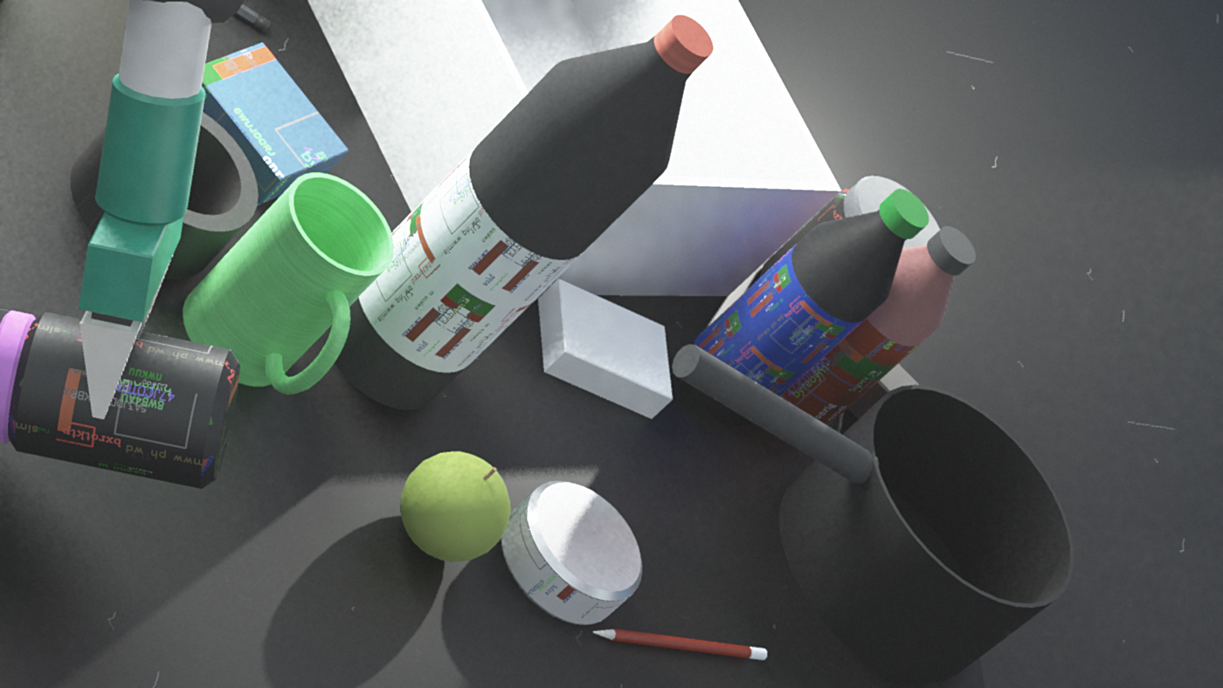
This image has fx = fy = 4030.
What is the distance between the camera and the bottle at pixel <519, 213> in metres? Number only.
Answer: 2.3
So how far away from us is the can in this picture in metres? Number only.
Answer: 2.4
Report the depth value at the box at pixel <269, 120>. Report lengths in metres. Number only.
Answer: 2.5
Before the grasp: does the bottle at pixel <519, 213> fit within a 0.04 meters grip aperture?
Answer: No.
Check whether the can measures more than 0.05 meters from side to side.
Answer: Yes.
